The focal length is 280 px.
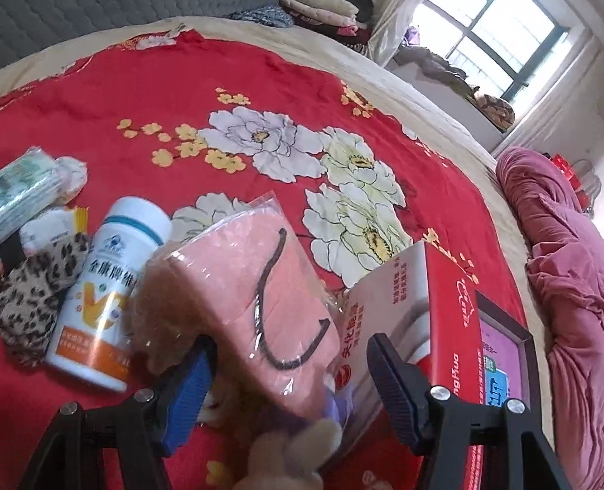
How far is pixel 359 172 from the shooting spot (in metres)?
0.364

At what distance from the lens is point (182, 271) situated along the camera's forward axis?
8.9 cm

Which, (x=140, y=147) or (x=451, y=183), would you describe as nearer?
(x=140, y=147)

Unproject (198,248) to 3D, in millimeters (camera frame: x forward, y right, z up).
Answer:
(97, -38, -1)

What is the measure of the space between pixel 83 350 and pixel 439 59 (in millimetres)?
3126

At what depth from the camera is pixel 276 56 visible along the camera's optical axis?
49.3 cm

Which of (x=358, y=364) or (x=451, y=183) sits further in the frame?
(x=451, y=183)

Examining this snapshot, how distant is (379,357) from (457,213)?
1.453ft

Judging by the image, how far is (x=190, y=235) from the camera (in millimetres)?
193

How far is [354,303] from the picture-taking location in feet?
0.638

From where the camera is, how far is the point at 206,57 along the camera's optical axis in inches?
16.62

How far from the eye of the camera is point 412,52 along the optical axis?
2.057 meters

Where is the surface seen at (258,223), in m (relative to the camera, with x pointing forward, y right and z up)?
(0.132, -0.021, 0.010)

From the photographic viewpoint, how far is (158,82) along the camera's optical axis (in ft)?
1.026

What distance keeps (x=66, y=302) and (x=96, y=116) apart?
0.241 metres

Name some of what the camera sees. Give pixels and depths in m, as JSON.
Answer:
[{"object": "white bottle", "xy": [107, 293], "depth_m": 0.110}, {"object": "bagged pink cloth", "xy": [261, 307], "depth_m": 0.109}, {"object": "red box", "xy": [447, 325], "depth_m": 0.131}]

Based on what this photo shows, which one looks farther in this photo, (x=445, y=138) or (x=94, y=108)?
(x=445, y=138)

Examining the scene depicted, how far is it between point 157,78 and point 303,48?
0.734 m
